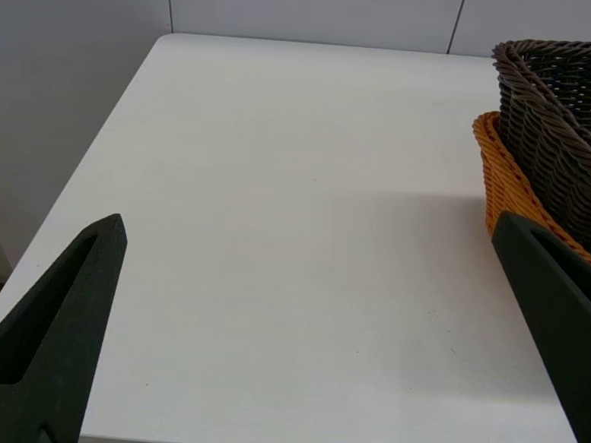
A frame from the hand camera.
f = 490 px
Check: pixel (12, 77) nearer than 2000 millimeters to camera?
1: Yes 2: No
1
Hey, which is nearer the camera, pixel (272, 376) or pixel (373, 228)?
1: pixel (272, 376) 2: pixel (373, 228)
1
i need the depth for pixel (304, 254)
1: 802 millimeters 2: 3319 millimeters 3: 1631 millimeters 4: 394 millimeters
4
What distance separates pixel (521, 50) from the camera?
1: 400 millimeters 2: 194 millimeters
1
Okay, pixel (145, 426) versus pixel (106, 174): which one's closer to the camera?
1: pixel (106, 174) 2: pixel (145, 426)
2
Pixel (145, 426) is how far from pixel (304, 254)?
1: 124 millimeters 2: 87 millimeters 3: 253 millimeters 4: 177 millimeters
4
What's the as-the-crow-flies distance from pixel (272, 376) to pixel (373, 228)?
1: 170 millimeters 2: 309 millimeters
1
